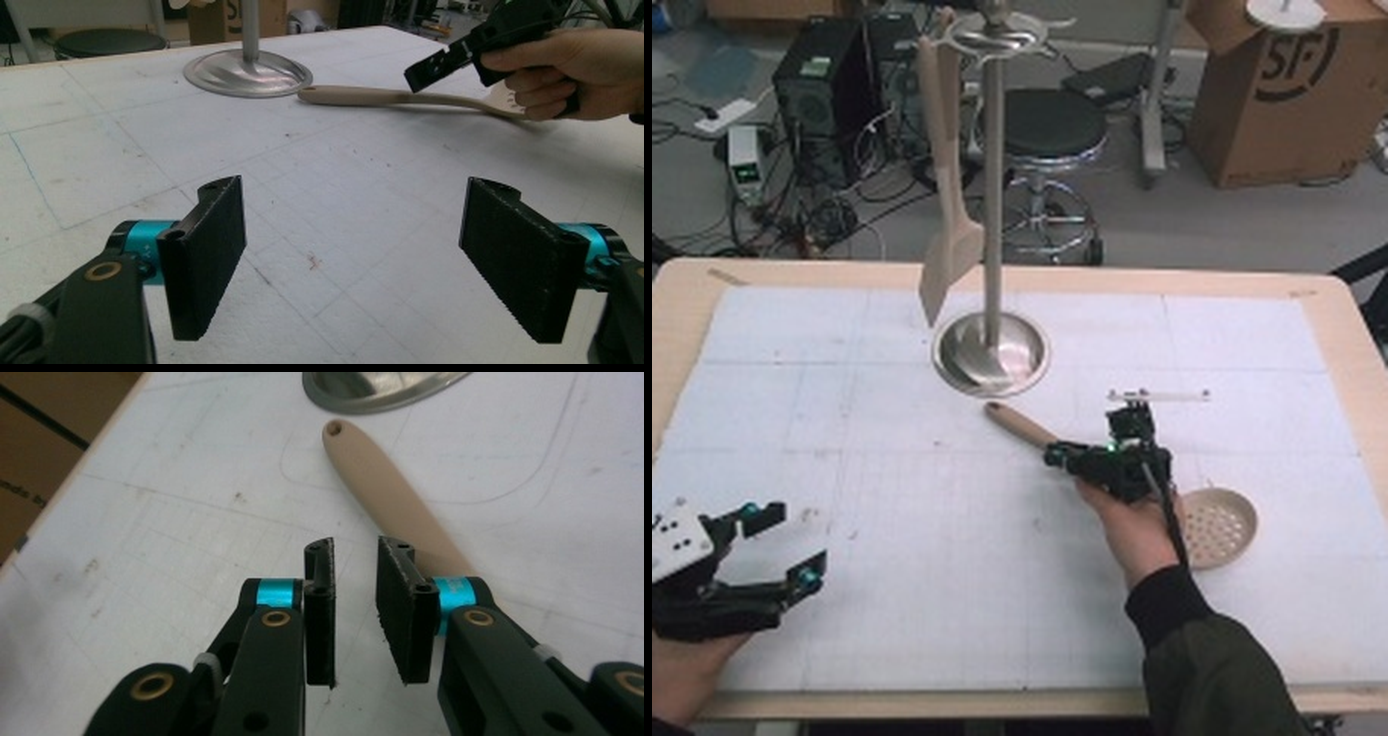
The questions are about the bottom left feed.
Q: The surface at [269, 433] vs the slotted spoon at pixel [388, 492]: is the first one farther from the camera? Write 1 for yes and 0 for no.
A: 1
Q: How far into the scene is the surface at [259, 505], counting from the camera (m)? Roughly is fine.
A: 0.20 m
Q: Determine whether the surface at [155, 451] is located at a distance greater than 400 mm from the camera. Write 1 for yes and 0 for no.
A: 0
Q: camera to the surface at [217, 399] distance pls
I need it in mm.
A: 288 mm
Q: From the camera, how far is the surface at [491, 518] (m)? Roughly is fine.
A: 0.12 m
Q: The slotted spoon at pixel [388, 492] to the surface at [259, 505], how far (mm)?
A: 85 mm
